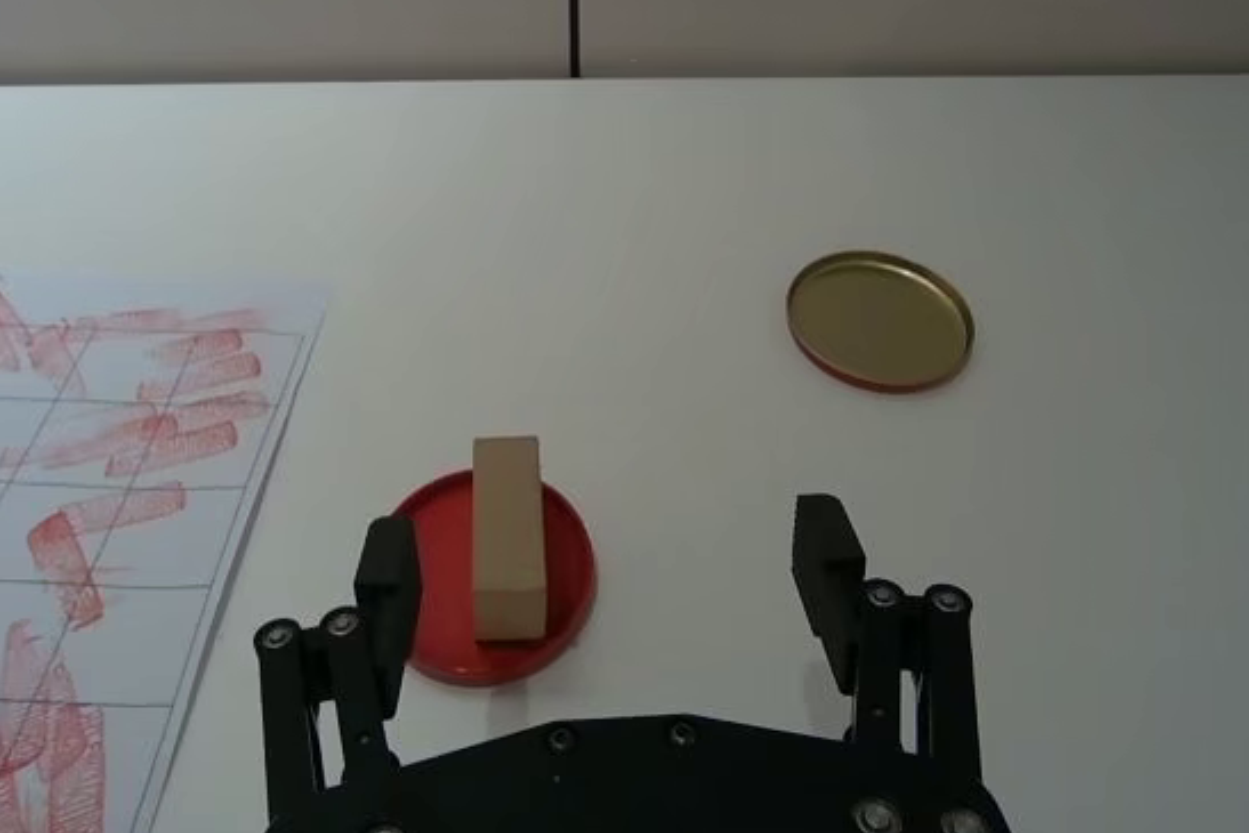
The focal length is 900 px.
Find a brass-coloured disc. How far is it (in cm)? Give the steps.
Location: (880, 322)
Endpoints: (786, 299), (972, 345)
Size in pixels = √((972 − 786)² + (345 − 299)²) = 192 px
Physical size ≈ 6.8 cm
Depth = focal length × physical size / size in pixels = 900 × 6.8 / 192 = 31.9 cm
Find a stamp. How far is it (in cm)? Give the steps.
Location: (510, 539)
Endpoints: (510, 437), (510, 642)
Size in pixels = 642 − 437 = 205 px
Physical size ≈ 5.3 cm
Depth = focal length × physical size / size in pixels = 900 × 5.3 / 205 = 23.3 cm
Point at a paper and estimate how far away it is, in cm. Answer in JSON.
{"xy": [58, 505], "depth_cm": 27.5}
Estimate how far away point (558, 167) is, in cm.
38.8
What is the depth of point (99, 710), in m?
0.235
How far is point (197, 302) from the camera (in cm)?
33.2
